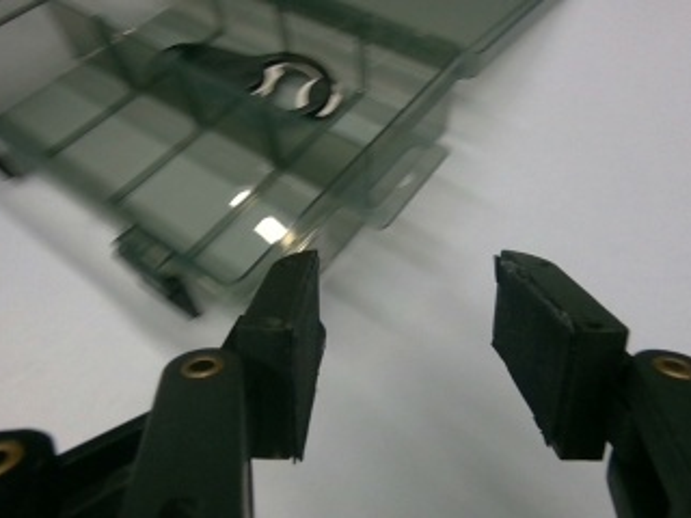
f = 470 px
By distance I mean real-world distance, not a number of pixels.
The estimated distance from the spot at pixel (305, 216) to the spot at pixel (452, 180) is 8.2 cm.
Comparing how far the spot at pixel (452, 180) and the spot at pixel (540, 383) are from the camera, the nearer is the spot at pixel (540, 383).
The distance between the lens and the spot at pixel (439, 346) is 15.9 cm.
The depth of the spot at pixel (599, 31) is 24.2 cm.
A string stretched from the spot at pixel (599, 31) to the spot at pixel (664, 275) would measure 15.0 cm.
